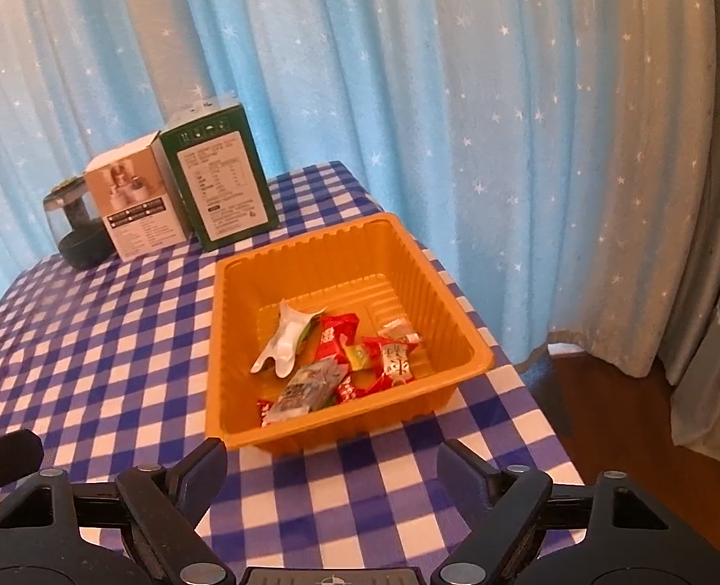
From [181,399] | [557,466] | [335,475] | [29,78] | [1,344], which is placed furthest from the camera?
[29,78]

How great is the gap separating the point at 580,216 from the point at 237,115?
864mm

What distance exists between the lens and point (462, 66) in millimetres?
792

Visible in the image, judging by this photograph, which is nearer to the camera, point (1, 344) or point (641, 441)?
point (1, 344)

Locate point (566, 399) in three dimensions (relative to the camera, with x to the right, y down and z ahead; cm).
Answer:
(62.4, 30.5, 120.9)

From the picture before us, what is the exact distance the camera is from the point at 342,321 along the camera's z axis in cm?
41.8

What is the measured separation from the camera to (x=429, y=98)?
0.85m

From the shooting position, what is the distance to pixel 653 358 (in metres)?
1.14

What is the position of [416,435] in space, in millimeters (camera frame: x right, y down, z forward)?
(46, 113, 339)

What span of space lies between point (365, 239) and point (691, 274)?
3.302 feet

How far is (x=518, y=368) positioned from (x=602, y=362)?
318 mm

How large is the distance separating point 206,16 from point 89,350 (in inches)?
27.35

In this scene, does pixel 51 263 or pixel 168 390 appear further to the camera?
pixel 51 263

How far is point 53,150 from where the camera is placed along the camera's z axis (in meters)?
0.88

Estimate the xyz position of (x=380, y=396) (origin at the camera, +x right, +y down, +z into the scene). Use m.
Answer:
(0.014, 0.070, 0.297)

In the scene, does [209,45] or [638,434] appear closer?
[209,45]

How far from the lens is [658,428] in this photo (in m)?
1.06

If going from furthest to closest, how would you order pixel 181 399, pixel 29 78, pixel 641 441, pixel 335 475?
pixel 641 441
pixel 29 78
pixel 181 399
pixel 335 475

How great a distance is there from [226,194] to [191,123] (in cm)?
12.0

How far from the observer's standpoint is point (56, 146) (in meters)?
0.87

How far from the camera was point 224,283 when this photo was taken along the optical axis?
0.46 metres

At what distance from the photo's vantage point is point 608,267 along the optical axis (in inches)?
43.73

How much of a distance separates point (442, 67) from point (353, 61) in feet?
0.59
